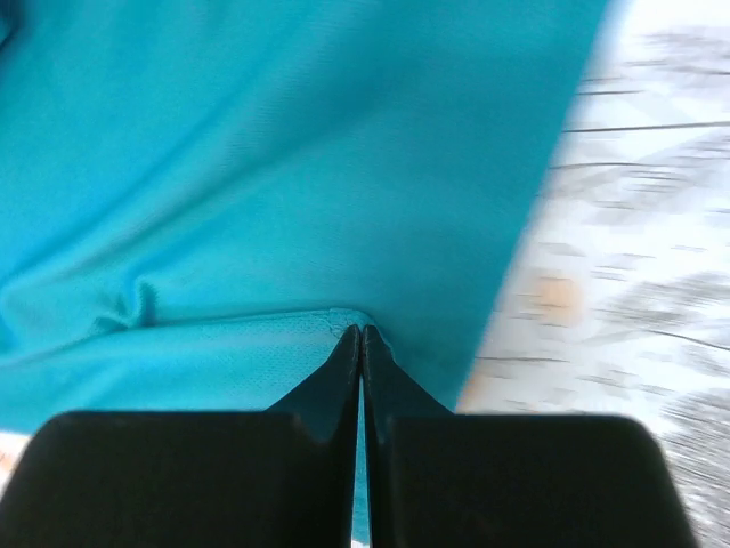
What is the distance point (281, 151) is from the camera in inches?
5.95

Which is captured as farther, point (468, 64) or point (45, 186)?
point (45, 186)

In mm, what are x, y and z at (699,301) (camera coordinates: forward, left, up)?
(129, -97, -7)

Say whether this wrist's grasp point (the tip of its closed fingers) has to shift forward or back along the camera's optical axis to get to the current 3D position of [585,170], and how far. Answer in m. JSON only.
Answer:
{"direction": "back", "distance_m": 0.024}

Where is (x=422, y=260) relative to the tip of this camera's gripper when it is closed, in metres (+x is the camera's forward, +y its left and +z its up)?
(0.003, -0.021, 0.025)

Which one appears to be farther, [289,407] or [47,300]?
[47,300]

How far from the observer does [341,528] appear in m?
0.067

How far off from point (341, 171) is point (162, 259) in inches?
3.26

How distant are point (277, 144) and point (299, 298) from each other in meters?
0.056

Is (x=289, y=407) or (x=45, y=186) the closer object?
(x=289, y=407)

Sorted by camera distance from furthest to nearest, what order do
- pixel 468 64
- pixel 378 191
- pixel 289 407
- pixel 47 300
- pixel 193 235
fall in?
pixel 47 300, pixel 193 235, pixel 378 191, pixel 468 64, pixel 289 407

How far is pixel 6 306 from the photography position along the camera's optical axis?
0.678 ft

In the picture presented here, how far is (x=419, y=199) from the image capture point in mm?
145

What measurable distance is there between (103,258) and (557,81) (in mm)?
178

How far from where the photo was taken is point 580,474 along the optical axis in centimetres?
3.1

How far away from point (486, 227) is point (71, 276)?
0.565 feet

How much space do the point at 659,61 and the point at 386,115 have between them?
74 millimetres

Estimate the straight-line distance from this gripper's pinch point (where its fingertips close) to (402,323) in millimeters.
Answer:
19

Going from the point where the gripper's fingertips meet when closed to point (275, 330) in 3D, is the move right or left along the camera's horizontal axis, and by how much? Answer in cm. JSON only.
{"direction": "left", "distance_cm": 3.3}

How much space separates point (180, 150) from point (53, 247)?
0.083 meters

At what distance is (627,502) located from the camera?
30 millimetres

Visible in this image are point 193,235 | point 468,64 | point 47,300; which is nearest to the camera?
point 468,64

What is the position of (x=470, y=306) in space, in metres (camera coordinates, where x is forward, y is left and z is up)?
(0.151, -0.035, -0.009)

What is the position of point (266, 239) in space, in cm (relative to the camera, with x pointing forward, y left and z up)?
(16.4, 3.6, 1.5)

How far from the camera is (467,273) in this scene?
148 mm

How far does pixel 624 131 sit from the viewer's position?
12.0 centimetres

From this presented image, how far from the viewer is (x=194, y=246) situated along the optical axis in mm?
172
